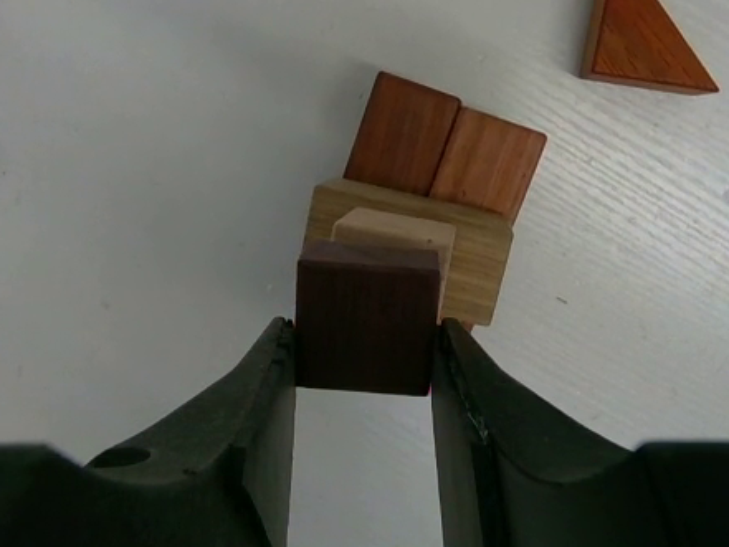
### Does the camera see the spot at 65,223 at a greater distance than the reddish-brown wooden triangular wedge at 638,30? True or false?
True.

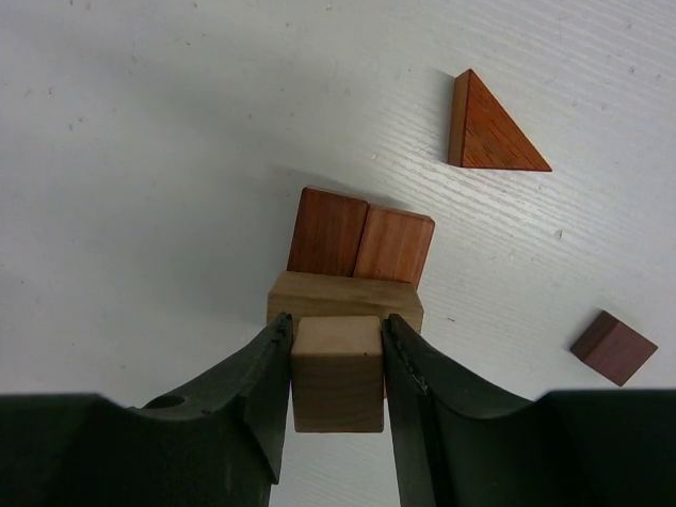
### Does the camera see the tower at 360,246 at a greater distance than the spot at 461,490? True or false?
True.

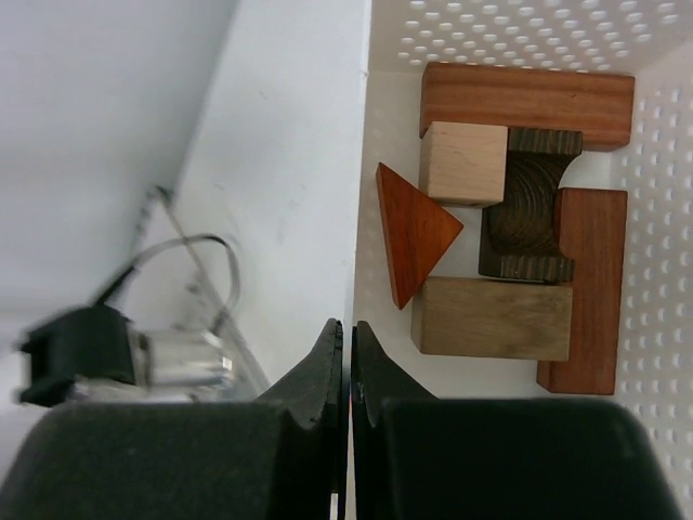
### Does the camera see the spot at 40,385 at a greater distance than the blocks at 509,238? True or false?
True.

